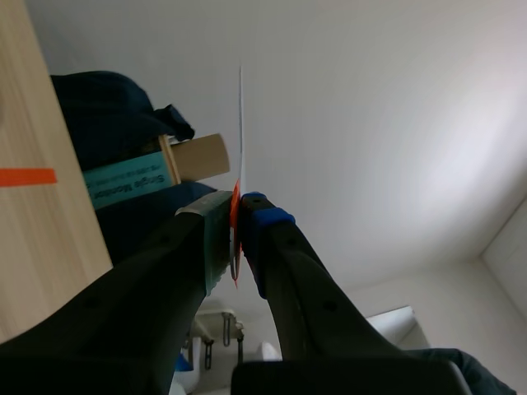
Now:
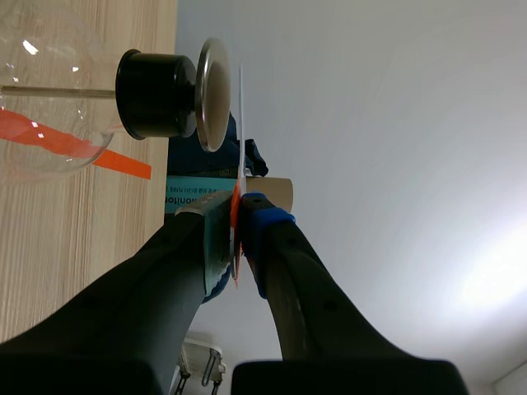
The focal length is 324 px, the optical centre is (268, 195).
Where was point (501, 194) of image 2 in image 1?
[441, 82]
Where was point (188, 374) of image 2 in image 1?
[212, 341]
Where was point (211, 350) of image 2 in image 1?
[222, 313]
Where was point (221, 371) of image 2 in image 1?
[239, 328]
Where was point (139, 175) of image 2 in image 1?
[39, 182]
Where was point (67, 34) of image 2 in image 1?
out of view
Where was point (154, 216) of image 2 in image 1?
[80, 216]
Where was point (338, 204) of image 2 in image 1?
[290, 141]
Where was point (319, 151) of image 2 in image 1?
[253, 94]
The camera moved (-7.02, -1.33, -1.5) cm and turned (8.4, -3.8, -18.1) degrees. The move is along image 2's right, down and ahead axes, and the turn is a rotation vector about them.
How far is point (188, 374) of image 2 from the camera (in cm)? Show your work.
Match in image 1: (212, 341)
Lens distortion: small
Without the rotation = (212, 341) rotated by (-8.4, 3.8, 18.1) degrees = (177, 375)
Disparity in x = 177 - 188 = -11 px
Pixels from centre = 177 - 268 = -91 px
Depth = (focal length * move right - pixels from centre * move ahead) / disparity = (324 * (-7.02) - (-91) * (-1.5)) / (-11) = (-2274.48 - 136.5) / (-11) = -2410.98 / (-11) = 219.2 cm
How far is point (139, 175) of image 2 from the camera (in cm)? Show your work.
Match in image 1: (39, 182)
Lens distortion: small
Without the rotation = (39, 182) rotated by (-8.4, 3.8, 18.1) degrees = (79, 165)
Disparity in x = 79 - 139 = -60 px
Pixels from centre = 79 - 268 = -189 px
Depth = (focal length * move right - pixels from centre * move ahead) / disparity = (324 * (-7.02) - (-189) * (-1.5)) / (-60) = (-2274.48 - 283.5) / (-60) = -2557.98 / (-60) = 42.6 cm
